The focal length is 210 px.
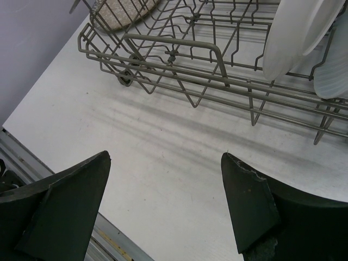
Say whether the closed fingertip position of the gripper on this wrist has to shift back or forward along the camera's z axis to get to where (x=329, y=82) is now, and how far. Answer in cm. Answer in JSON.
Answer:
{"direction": "forward", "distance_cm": 8.7}

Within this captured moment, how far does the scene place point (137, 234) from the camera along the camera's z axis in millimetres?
370

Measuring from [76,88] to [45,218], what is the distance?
23.29 inches

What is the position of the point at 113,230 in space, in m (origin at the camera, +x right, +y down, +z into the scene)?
(-0.113, 0.181, 0.394)

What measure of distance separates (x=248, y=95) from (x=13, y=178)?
59.3 cm

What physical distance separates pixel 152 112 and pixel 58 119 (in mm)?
284

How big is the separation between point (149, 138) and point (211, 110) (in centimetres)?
13.8

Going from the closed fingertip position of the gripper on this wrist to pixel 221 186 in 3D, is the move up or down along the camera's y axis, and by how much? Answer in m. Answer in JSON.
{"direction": "down", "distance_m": 0.070}

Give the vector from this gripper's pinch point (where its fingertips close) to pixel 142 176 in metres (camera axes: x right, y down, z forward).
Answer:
(-0.055, 0.066, 0.264)

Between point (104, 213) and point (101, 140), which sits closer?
point (104, 213)

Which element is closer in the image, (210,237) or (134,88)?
(210,237)

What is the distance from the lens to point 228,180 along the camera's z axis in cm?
13.2

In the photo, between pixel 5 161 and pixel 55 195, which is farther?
pixel 5 161

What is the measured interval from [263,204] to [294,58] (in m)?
0.267

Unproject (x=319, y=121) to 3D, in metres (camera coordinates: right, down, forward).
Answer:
(0.231, -0.019, 0.334)

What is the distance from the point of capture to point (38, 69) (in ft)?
2.344

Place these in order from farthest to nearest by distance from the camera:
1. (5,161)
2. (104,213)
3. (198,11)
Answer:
(5,161)
(198,11)
(104,213)

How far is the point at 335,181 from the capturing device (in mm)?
298

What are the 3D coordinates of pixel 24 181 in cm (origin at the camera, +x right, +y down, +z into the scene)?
(-37.8, 12.2, 53.2)

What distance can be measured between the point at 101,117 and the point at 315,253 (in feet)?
1.678

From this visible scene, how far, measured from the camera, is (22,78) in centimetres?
68.5

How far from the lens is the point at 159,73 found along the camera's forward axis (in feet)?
1.034

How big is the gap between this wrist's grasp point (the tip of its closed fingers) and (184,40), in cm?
13.5

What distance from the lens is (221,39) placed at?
46.9cm

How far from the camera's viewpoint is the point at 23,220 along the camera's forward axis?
0.212 ft

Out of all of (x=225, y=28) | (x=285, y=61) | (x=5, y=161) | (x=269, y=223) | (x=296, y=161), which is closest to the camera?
(x=269, y=223)

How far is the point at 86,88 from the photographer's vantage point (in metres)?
0.583
